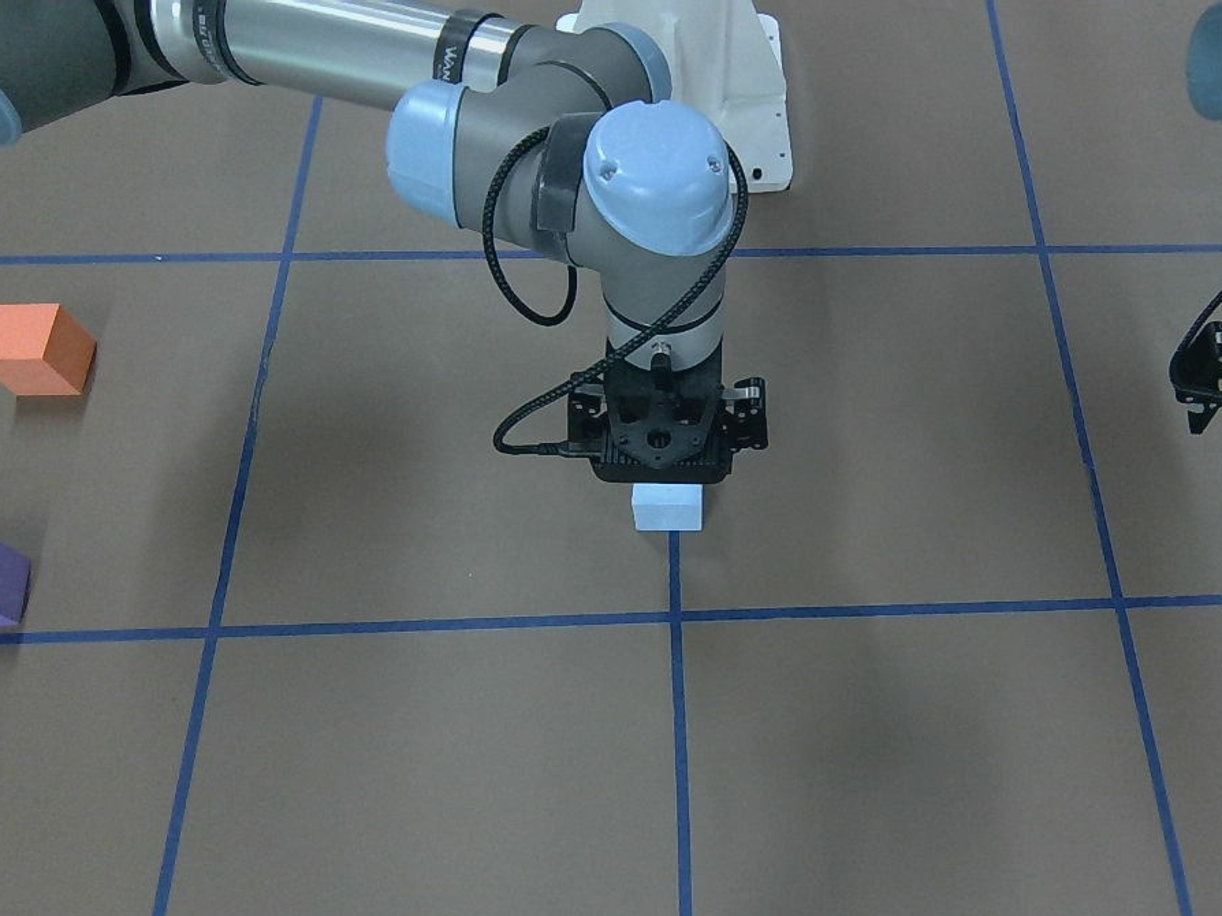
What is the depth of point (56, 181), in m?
1.00
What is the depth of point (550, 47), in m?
0.60
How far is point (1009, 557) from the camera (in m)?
0.88
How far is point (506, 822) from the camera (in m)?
0.76
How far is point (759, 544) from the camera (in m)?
0.87
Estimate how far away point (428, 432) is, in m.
0.90
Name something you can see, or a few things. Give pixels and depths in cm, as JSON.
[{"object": "orange foam block", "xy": [32, 349], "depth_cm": 84.3}]
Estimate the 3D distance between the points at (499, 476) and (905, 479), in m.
0.38
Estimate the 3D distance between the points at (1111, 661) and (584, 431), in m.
0.51
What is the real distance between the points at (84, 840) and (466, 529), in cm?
37.5
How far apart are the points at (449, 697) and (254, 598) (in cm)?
19.5
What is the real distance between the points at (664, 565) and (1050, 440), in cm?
39.8
